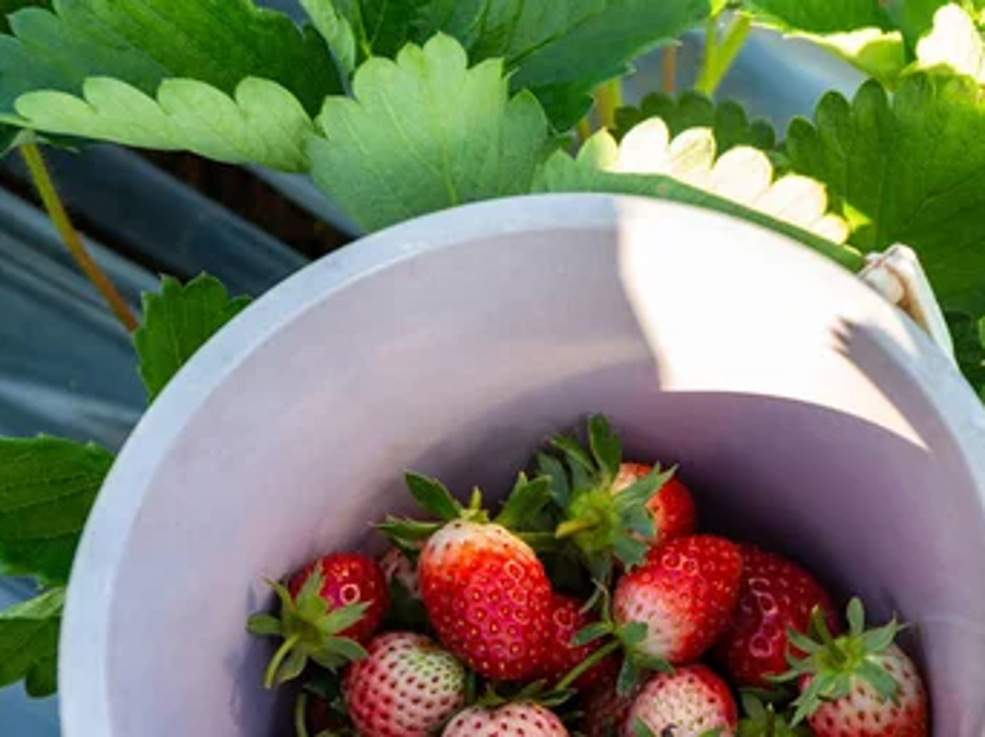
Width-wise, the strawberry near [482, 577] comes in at 2.7 cm.
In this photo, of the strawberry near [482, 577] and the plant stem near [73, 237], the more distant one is the plant stem.
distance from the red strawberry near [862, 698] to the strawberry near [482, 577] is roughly 9.0 cm
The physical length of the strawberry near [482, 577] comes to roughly 4.9 cm.
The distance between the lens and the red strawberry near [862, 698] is 58.1 cm.
